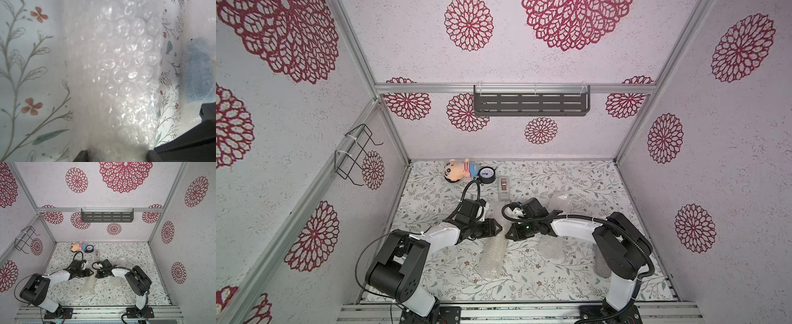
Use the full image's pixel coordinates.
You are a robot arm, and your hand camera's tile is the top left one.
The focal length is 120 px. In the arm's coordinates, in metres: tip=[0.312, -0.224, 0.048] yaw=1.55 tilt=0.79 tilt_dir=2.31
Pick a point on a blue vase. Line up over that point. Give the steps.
Blue vase: at (197, 72)
Spot straight below the gripper: (120, 156)
Error right in the image ~ 0.199 m
Error up in the image ~ 0.088 m
Image right, in the arm's axes = (cos(yaw), sin(yaw)) = (cos(1.55), sin(1.55)) = (0.021, 1.000)
Image up, in the arm's axes = (-sin(yaw), cos(yaw)) = (-1.000, 0.021)
Move = error right * image right + error up * image up = 0.199 * (0.021, 1.000) + 0.088 * (-1.000, 0.021) = (-0.084, 0.201) m
Target = tip + move = (0.312, -0.224) + (-0.084, 0.201) = (0.228, -0.023) m
Length of the move = sqrt((-0.084)**2 + 0.201**2) = 0.218 m
Lined up to begin with (within 0.02 m)? 0.218 >= 0.02, so no
